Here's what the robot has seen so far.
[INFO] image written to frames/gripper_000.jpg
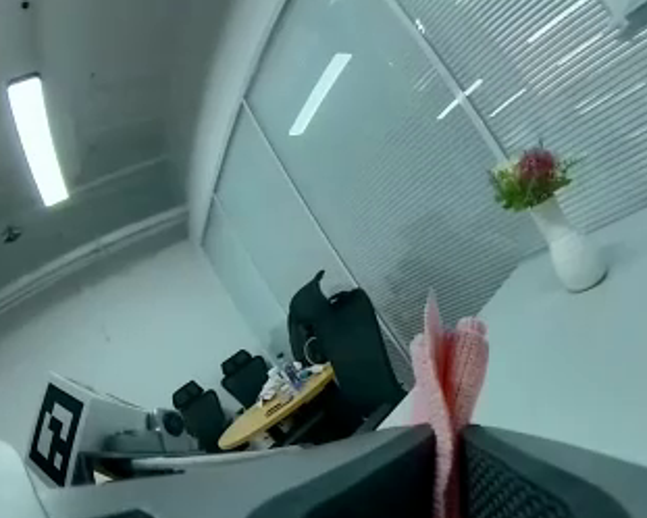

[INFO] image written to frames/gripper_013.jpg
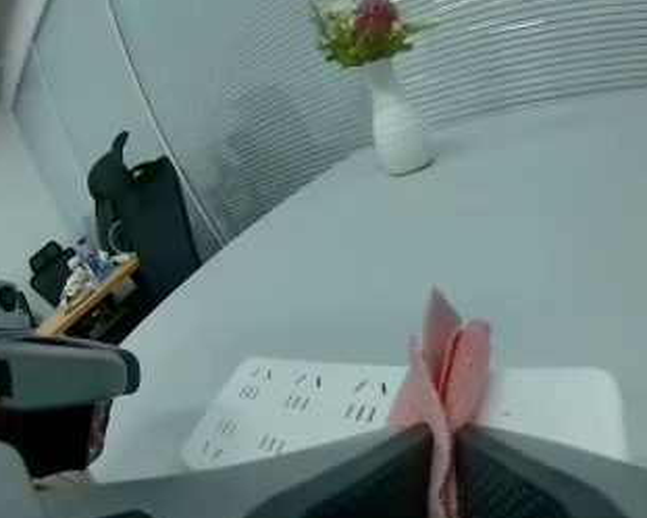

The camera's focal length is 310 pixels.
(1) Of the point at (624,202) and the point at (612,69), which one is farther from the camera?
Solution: Out of the point at (612,69) and the point at (624,202), the one further from the camera is the point at (612,69).
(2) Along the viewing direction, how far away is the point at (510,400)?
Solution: Seen from the camera, the point at (510,400) lies at a depth of 0.10 metres.
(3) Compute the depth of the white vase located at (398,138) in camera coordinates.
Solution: By my estimate, the white vase located at (398,138) is 0.52 metres from the camera.
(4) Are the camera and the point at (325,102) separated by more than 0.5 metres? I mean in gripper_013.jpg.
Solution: yes
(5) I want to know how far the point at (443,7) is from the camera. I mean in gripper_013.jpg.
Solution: The depth of the point at (443,7) is 0.71 metres.
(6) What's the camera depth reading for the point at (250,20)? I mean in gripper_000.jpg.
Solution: From the lens, the point at (250,20) is about 1.77 metres away.
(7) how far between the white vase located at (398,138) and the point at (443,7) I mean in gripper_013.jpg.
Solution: The 3D distance between the white vase located at (398,138) and the point at (443,7) comes to 0.56 metres.
